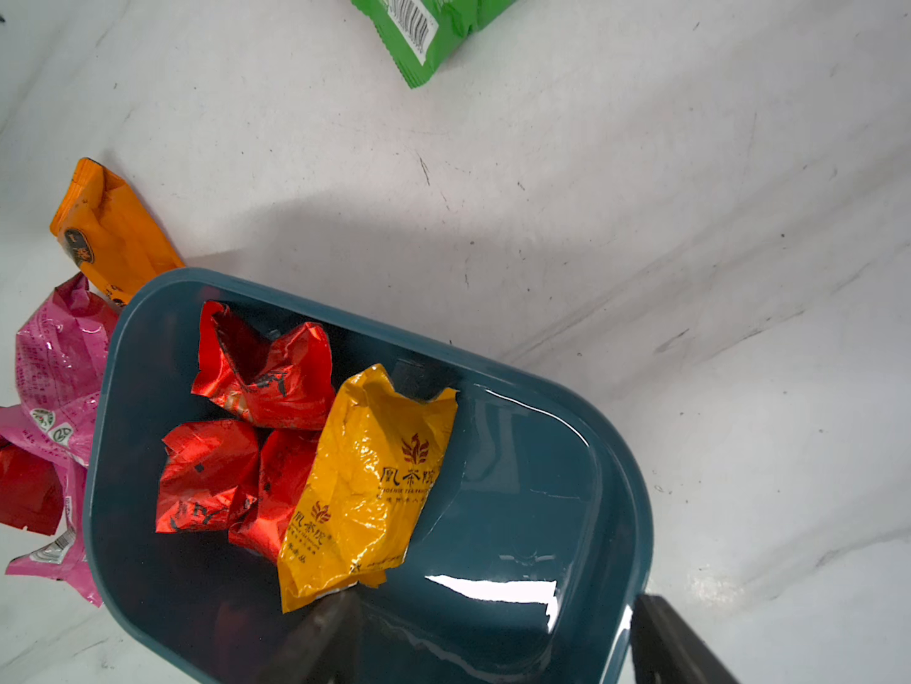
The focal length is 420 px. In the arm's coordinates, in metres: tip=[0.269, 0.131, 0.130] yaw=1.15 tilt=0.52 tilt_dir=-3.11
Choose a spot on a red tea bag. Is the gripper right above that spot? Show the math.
Red tea bag: at (290, 447)
Where the gripper would land: (557, 493)
Offset right in the picture ≈ -0.136 m
Offset up in the picture ≈ 0.017 m
Picture right, in the arm's axes = (cos(yaw), sin(yaw)) = (cos(1.15), sin(1.15)) = (0.408, 0.913)
Picture up, in the arm's axes = (-sin(yaw), cos(yaw)) = (-0.913, 0.408)
Move = offset right × picture right + offset up × picture up = -0.136 × (0.408, 0.913) + 0.017 × (-0.913, 0.408) = (-0.071, -0.117) m
Goal = tip + move = (0.269, 0.131) + (-0.071, -0.117) = (0.198, 0.014) m
Distance to move = √((-0.071)² + (-0.117)²) = 0.137 m
Lined up (within 0.02 m)? 0.137 ≥ 0.02, so no
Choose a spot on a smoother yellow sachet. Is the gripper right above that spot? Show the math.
Smoother yellow sachet: at (387, 434)
Where the gripper would land: (557, 493)
Offset right in the picture ≈ -0.065 m
Offset up in the picture ≈ 0.029 m
Picture right, in the arm's axes = (cos(yaw), sin(yaw)) = (cos(1.15), sin(1.15)) = (0.408, 0.913)
Picture up, in the arm's axes = (-sin(yaw), cos(yaw)) = (-0.913, 0.408)
Move = offset right × picture right + offset up × picture up = -0.065 × (0.408, 0.913) + 0.029 × (-0.913, 0.408) = (-0.053, -0.048) m
Goal = tip + move = (0.269, 0.131) + (-0.053, -0.048) = (0.216, 0.083) m
Distance to move = √((-0.053)² + (-0.048)²) = 0.072 m
Lined up (within 0.02 m)? 0.072 ≥ 0.02, so no
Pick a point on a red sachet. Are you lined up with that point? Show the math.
Red sachet: at (265, 379)
Where the gripper would land: (557, 493)
Offset right in the picture ≈ -0.127 m
Offset up in the picture ≈ 0.049 m
Picture right, in the arm's axes = (cos(yaw), sin(yaw)) = (cos(1.15), sin(1.15)) = (0.408, 0.913)
Picture up, in the arm's axes = (-sin(yaw), cos(yaw)) = (-0.913, 0.408)
Move = offset right × picture right + offset up × picture up = -0.127 × (0.408, 0.913) + 0.049 × (-0.913, 0.408) = (-0.097, -0.096) m
Goal = tip + move = (0.269, 0.131) + (-0.097, -0.096) = (0.172, 0.035) m
Distance to move = √((-0.097)² + (-0.096)²) = 0.136 m
Lined up (within 0.02 m)? 0.136 ≥ 0.02, so no
